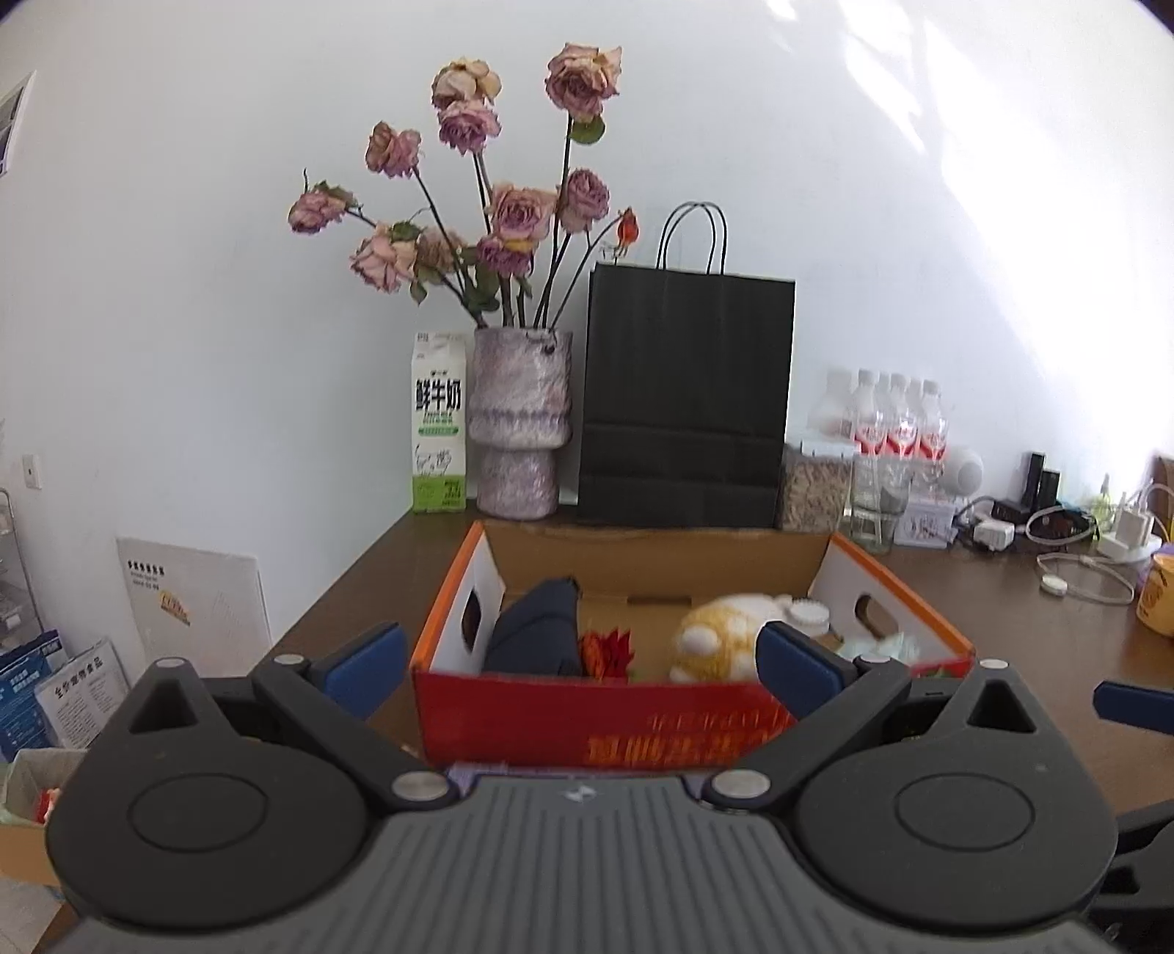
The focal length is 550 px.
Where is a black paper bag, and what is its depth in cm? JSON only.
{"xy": [687, 352], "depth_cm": 64.1}
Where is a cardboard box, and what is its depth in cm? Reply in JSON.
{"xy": [642, 581], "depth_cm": 48.1}
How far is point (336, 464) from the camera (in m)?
0.801
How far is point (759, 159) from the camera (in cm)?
65.8
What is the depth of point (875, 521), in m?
0.638
